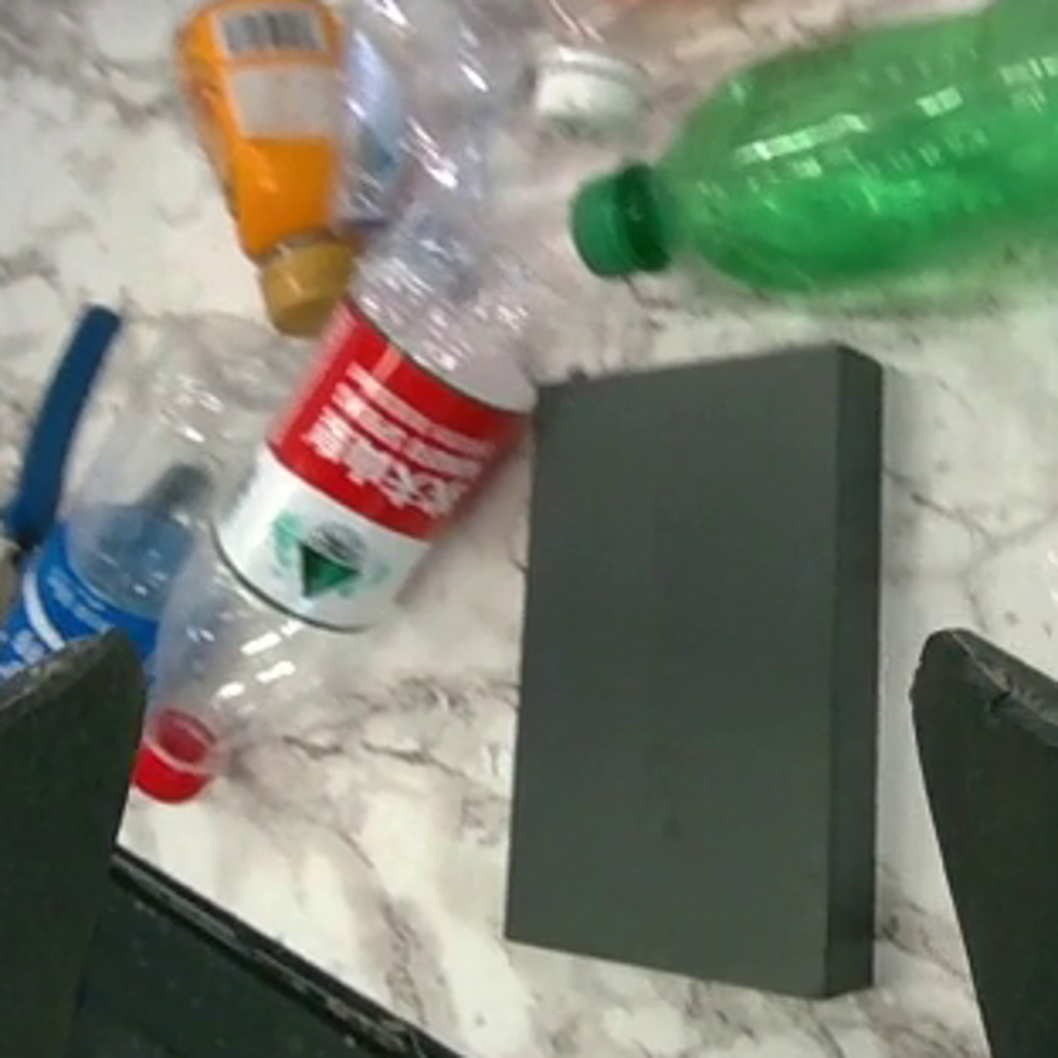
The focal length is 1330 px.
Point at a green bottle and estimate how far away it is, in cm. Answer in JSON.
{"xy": [883, 154], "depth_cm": 30.3}
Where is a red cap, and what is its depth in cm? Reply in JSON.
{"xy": [174, 757], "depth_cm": 44.8}
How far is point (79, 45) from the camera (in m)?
0.65
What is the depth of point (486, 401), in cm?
38.2
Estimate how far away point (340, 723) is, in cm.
45.5
